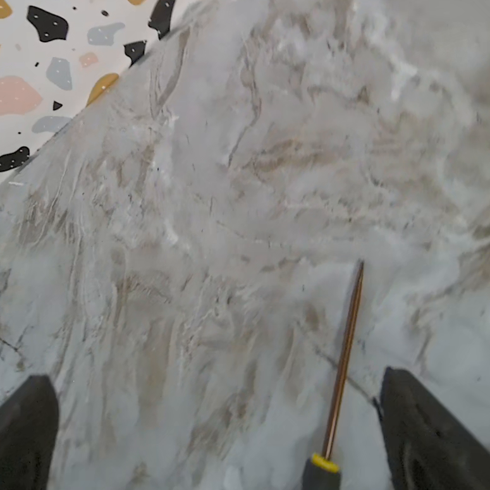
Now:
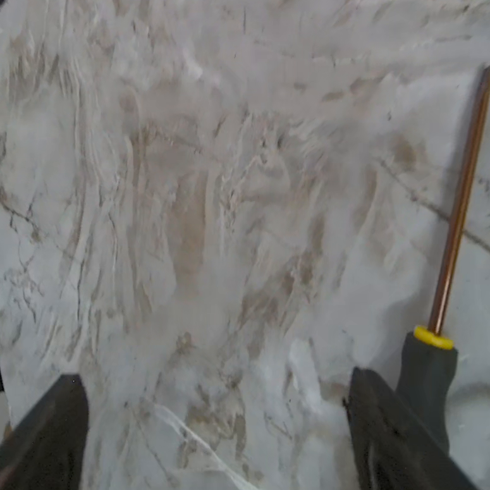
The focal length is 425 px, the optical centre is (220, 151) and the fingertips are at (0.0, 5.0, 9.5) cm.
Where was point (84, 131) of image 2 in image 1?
[79, 276]
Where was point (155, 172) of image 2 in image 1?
[132, 315]
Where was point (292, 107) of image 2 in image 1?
[239, 274]
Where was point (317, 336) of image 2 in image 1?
[246, 465]
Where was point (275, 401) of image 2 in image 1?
out of view
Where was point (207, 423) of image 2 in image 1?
out of view
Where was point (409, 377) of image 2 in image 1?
out of view
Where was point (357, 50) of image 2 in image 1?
[284, 238]
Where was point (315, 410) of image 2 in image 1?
out of view
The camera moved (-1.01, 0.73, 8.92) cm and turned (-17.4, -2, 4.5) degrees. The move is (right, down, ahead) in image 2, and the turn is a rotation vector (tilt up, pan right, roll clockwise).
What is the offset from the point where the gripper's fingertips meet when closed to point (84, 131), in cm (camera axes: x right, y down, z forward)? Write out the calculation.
In image 1: (79, 276)
Lens distortion: small, but non-square pixels can throw off triangulation
Depth by eye ≈ 30.6 cm
Right of the camera = (x - centre x) × depth / focal length = (84 - 220) × 30.6 / 425 = -9.8 cm
Down from the camera = (y - centre y) × depth / focal length = (131 - 151) × 30.6 / 425 = -1.4 cm
From the fingertips = (right, down, depth) - fingertips = (-9.8, -1.4, 30.6) - (0.0, 5.0, 9.5) = (-9.8, -6.4, 21.1) cm
Between the fingers? no
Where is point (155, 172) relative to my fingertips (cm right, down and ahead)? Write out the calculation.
In image 1: (132, 315)
Lens distortion: small, but non-square pixels can throw off triangulation
Depth by eye ≈ 26.4 cm
Right of the camera = (x - centre x) × depth / focal length = (155 - 220) × 26.4 / 425 = -4.0 cm
Down from the camera = (y - centre y) × depth / focal length = (172 - 151) × 26.4 / 425 = 1.3 cm
From the fingertips = (right, down, depth) - fingertips = (-4.0, 1.3, 26.4) - (0.0, 5.0, 9.5) = (-4.0, -3.7, 16.9) cm
Between the fingers? no
